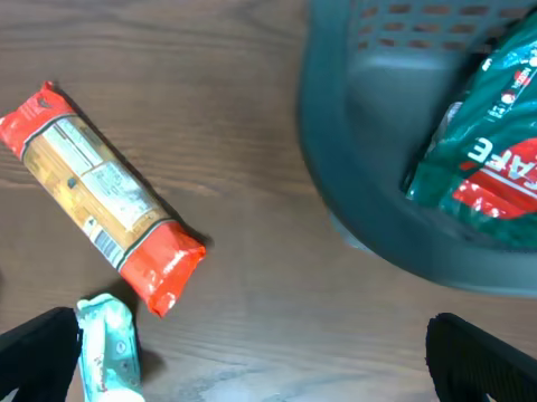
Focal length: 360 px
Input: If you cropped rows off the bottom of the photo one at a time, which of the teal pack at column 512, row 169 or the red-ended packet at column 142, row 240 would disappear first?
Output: the red-ended packet
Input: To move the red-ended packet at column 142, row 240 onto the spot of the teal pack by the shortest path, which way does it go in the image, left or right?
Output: right
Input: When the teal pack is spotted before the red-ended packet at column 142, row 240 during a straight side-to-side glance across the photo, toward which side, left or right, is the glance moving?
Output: left
